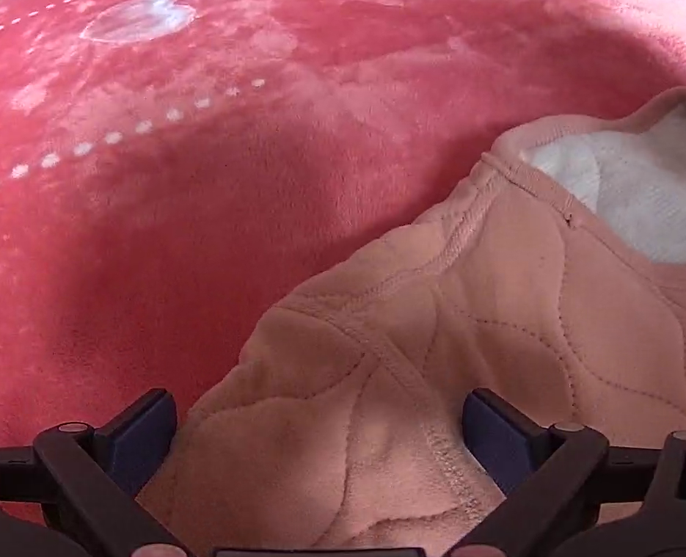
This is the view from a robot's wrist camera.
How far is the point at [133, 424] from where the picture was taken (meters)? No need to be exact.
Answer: 0.11 meters
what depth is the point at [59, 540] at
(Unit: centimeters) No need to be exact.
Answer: 6 centimeters
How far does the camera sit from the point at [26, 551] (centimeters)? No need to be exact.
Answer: 6 centimeters
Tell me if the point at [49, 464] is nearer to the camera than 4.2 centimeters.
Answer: nope
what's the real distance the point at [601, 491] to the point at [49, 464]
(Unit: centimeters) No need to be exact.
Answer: 10 centimeters
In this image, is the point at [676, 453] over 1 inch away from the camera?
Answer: yep
